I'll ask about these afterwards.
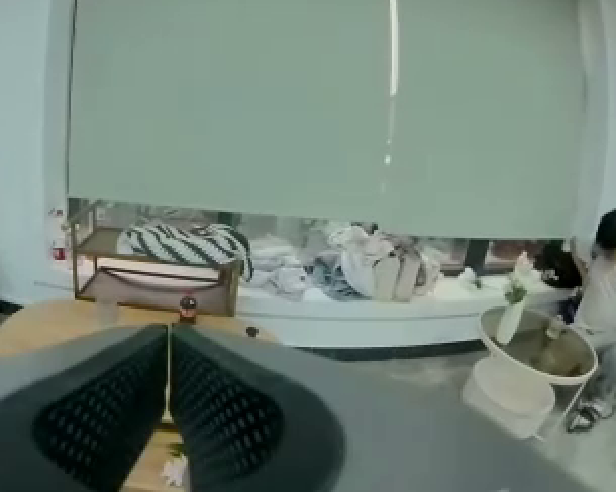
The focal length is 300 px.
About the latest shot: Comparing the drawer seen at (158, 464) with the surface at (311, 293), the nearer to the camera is the drawer seen at (158, 464).
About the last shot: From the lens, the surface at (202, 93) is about 1.3 metres away.
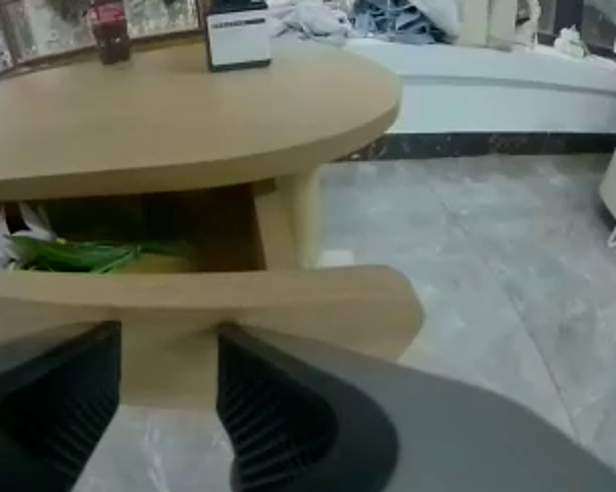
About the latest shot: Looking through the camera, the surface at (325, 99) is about 0.2 metres away.
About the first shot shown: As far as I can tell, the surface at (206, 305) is 1.3 metres from the camera.
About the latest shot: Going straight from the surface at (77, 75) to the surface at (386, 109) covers 0.4 metres.
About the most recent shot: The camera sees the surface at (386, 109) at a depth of 0.2 metres.
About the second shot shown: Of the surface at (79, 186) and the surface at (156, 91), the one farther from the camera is the surface at (156, 91).
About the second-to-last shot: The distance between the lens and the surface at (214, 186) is 1.5 metres.
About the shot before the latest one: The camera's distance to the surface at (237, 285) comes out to 1.2 metres.
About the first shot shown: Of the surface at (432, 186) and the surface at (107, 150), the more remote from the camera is the surface at (432, 186).
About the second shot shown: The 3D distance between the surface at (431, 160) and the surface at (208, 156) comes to 1.1 metres.
